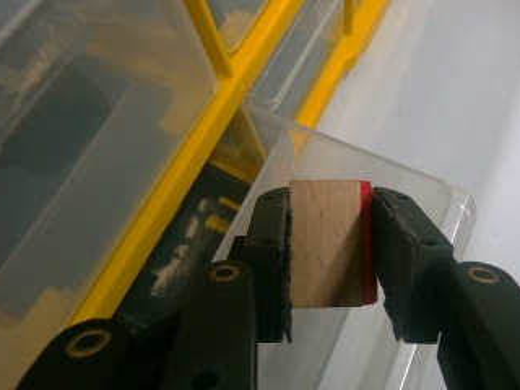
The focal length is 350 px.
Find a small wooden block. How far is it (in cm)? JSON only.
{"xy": [332, 278], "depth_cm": 8.7}
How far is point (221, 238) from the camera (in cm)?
21.6
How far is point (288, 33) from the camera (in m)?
0.15
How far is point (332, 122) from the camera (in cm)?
26.0
